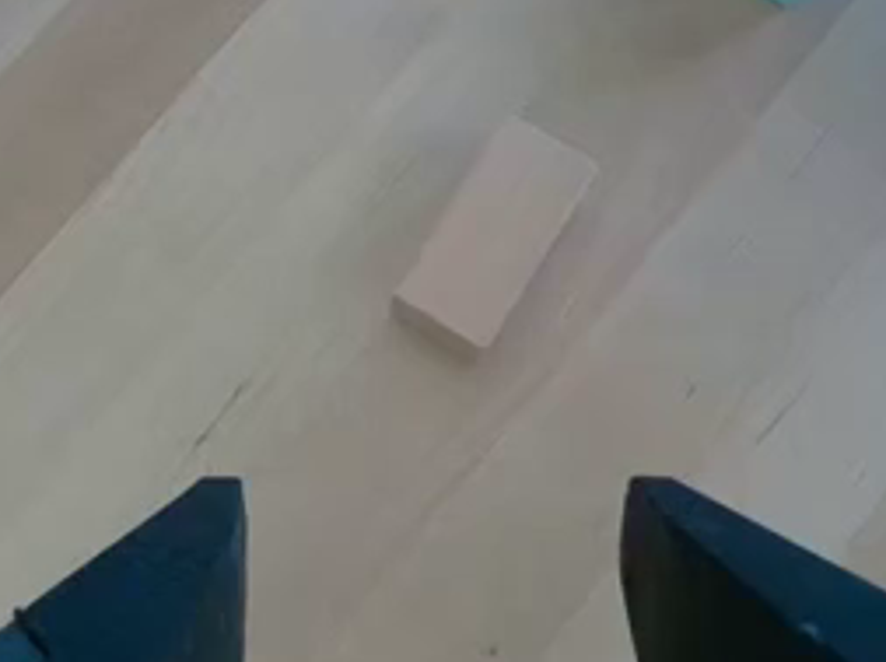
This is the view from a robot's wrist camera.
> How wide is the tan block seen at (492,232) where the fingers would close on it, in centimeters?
3.1
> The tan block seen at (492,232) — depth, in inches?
12.4
